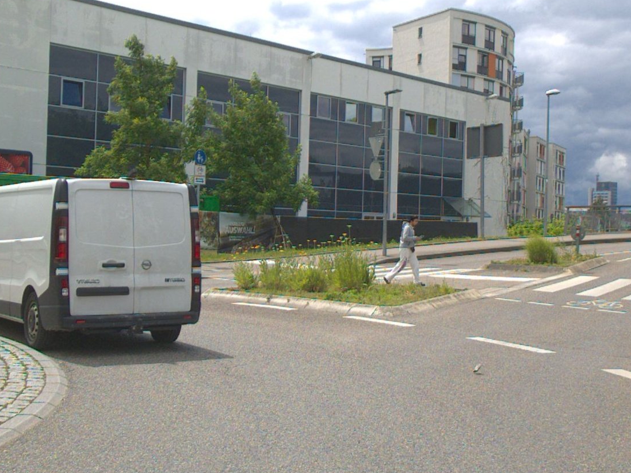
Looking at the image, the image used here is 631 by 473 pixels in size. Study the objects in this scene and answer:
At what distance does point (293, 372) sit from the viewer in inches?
375

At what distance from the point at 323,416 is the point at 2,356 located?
445cm

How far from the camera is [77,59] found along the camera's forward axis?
3849 cm

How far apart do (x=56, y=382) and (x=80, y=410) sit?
1428 mm

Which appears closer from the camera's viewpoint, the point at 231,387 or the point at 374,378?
the point at 231,387

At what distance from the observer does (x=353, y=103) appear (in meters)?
52.3

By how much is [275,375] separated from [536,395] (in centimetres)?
251

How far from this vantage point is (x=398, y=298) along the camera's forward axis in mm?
16775

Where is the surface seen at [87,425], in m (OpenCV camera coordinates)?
(-1.67, 1.31, 6.75)

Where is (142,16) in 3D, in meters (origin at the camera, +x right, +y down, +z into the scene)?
(-7.66, -9.29, 40.69)

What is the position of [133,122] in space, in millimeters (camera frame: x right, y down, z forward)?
(-6216, -3689, 31351)

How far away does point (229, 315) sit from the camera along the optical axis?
15.1 meters

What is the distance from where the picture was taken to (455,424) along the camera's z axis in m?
7.24

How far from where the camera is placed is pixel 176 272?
10610mm

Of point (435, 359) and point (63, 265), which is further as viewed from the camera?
point (435, 359)

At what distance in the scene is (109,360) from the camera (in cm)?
990

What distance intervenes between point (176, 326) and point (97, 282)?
3.46 ft

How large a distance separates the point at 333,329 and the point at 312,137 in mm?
37143

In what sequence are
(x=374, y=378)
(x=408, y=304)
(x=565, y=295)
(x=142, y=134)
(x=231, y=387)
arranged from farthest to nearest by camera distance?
(x=142, y=134)
(x=565, y=295)
(x=408, y=304)
(x=374, y=378)
(x=231, y=387)

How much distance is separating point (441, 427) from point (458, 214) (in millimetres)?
52313

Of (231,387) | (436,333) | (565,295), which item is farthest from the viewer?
(565,295)

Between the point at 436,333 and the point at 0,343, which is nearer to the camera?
the point at 0,343

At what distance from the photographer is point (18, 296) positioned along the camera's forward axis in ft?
37.0
